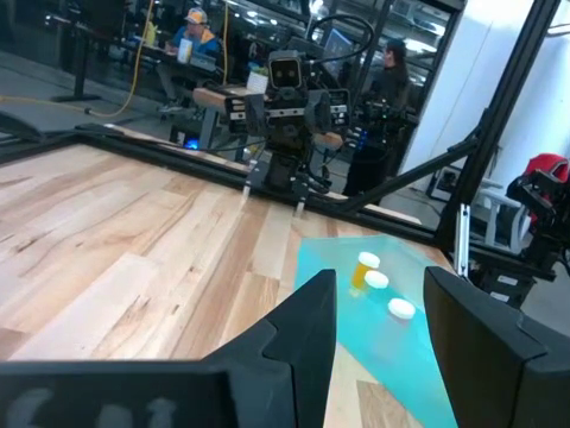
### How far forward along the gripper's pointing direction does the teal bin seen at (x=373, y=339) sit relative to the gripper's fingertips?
22.2 centimetres more.

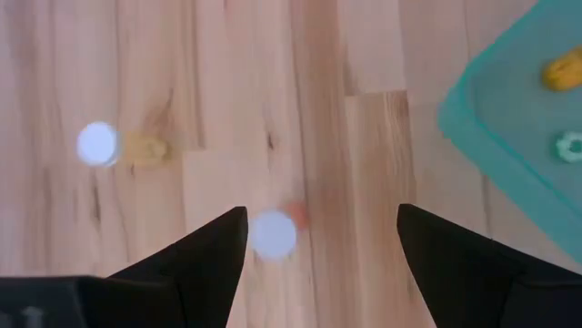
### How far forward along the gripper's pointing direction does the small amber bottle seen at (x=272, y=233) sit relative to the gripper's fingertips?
4.2 centimetres more.

